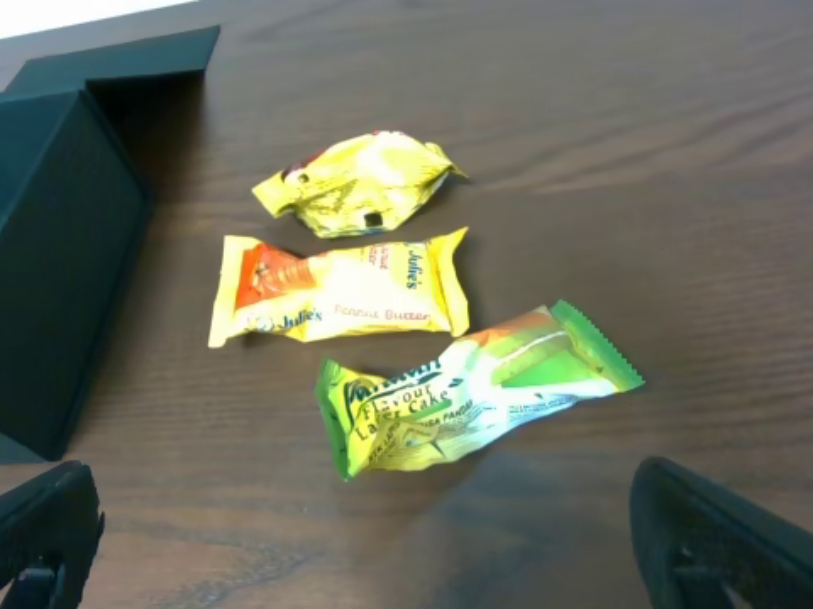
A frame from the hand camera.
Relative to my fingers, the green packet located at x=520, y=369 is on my right.
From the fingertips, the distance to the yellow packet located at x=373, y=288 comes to sixteen centimetres.
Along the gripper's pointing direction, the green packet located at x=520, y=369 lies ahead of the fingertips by eleven centimetres.
